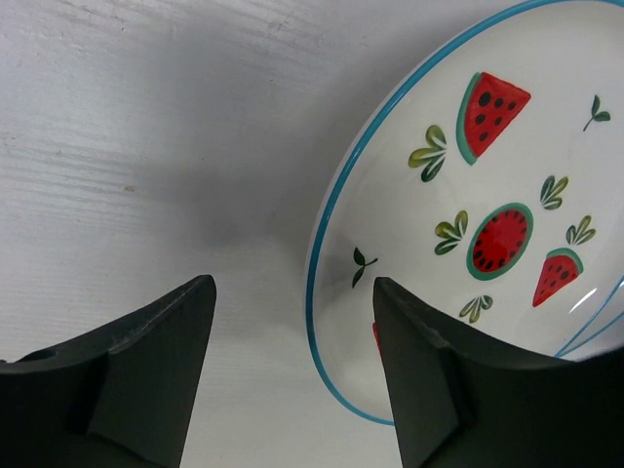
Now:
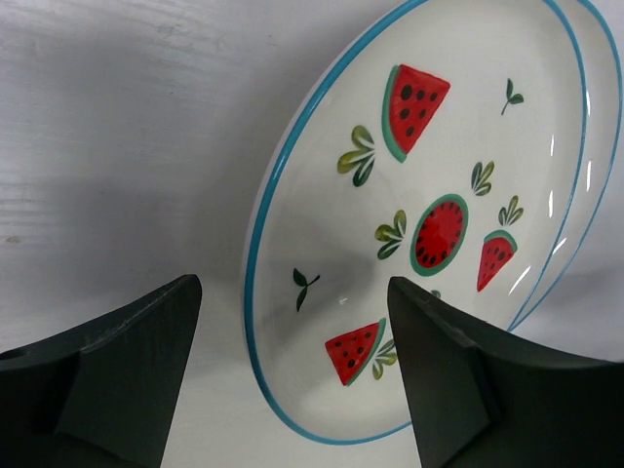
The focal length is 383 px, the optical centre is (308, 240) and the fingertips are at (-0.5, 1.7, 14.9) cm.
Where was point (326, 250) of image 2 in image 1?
[386, 237]
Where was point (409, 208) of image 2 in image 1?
[473, 210]
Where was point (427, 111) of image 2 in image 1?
[503, 119]
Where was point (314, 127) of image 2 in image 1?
[392, 122]
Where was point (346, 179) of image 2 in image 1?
[415, 174]
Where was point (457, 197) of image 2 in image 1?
[524, 207]
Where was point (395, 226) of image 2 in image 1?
[455, 225]
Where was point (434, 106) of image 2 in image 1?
[511, 115]
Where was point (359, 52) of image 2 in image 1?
[443, 57]
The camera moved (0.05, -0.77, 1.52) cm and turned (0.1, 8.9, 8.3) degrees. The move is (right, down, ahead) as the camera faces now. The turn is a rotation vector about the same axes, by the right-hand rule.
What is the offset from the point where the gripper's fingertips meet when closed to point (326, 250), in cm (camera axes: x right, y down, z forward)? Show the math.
In image 1: (386, 237)
Lens distortion: small
Corrected for the turn = (386, 237) rotated by (-0.1, -8.9, -8.3) degrees = (324, 231)
Shift in y = 231 - 250 = -19 px
Pixels from centre = 231 - 240 = -9 px
Depth = (focal length * move down - pixels from centre * move ahead) / shift = (383 * (-0.77) - (-9) * 1.52) / (-19) = (-294.91 - (-13.68)) / (-19) = -281.23 / (-19) = 14.8 cm
Right of the camera = (x - centre x) * depth / focal length = (326 - 308) * 14.8 / 383 = 0.7 cm
Down from the camera = (y - centre y) * depth / focal length = (250 - 240) * 14.8 / 383 = 0.4 cm
From the fingertips = (right, down, depth) - fingertips = (0.7, 0.4, 14.8) - (-0.5, 1.7, 14.9) = (1.2, -1.3, -0.1) cm
Would the fingertips close on that exact spot? maybe
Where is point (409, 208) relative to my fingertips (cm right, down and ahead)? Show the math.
In image 1: (473, 210)
Lens distortion: small
Corrected for the turn = (473, 210) rotated by (-0.1, -8.9, -8.3) degrees = (401, 194)
Shift in y = 194 - 208 = -14 px
Pixels from centre = 194 - 240 = -46 px
Depth = (focal length * move down - pixels from centre * move ahead) / shift = (383 * (-0.77) - (-46) * 1.52) / (-14) = (-294.91 - (-69.92)) / (-14) = -224.99 / (-14) = 16.1 cm
Right of the camera = (x - centre x) * depth / focal length = (409 - 308) * 16.1 / 383 = 4.2 cm
Down from the camera = (y - centre y) * depth / focal length = (208 - 240) * 16.1 / 383 = -1.3 cm
From the fingertips = (right, down, depth) - fingertips = (4.2, -1.3, 16.1) - (-0.5, 1.7, 14.9) = (4.7, -3.0, 1.2) cm
Would the fingertips close on that exact spot? no
